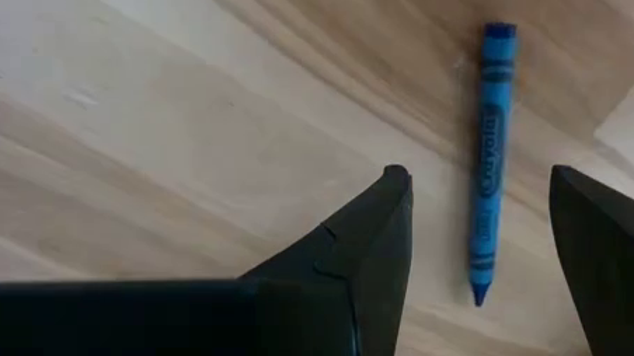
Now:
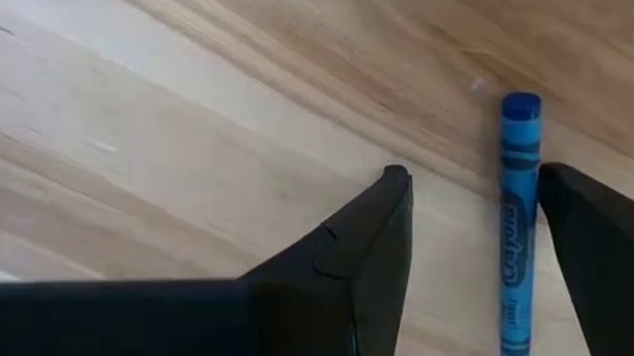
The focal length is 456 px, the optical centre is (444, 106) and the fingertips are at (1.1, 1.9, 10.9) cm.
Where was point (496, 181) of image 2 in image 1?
[470, 149]
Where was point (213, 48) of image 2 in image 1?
[234, 11]
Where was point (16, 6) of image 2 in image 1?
out of view
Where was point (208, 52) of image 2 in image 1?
[229, 14]
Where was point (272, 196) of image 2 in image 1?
[261, 161]
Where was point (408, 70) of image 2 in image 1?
[408, 50]
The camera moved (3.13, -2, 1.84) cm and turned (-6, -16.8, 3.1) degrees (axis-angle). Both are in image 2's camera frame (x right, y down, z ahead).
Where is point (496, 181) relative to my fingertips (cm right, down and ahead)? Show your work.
Same point in image 1: (470, 149)
Lens distortion: small
With the camera's turn undone = (470, 149) rotated by (6, 16.8, -3.1) degrees = (611, 97)
Disparity in x = 611 - 496 = 115 px
Pixels from centre = 611 - 444 = 167 px
Depth = (focal length * move right - pixels from centre * move ahead) / disparity = (456 * 3.13 - 167 * 1.84) / 115 = (1427.28 - 307.28) / 115 = 1120 / 115 = 9.7 cm
Right of the camera = (x - centre x) * depth / focal length = (496 - 444) * 9.7 / 456 = 1.1 cm
Down from the camera = (y - centre y) * depth / focal length = (181 - 106) * 9.7 / 456 = 1.6 cm
Offset = (right, down, depth) - fingertips = (1.1, 1.6, 9.7) - (1.1, 1.9, 10.9) = (0.0, -0.3, -1.2) cm
Between the fingers? yes
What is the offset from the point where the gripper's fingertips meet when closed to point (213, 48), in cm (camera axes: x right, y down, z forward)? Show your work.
Same point in image 1: (234, 11)
Lens distortion: small
With the camera's turn undone = (234, 11) rotated by (6, 16.8, -3.1) degrees = (372, -22)
Disparity in x = 372 - 213 = 159 px
Pixels from centre = 372 - 444 = -72 px
Depth = (focal length * move right - pixels from centre * move ahead) / disparity = (456 * 3.13 - (-72) * 1.84) / 159 = (1427.28 - (-132.48)) / 159 = 1559.76 / 159 = 9.8 cm
Right of the camera = (x - centre x) * depth / focal length = (213 - 444) * 9.8 / 456 = -5.0 cm
Down from the camera = (y - centre y) * depth / focal length = (48 - 106) * 9.8 / 456 = -1.2 cm
Offset = (right, down, depth) - fingertips = (-5.0, -1.2, 9.8) - (1.1, 1.9, 10.9) = (-6.1, -3.1, -1.1) cm
Between the fingers? no
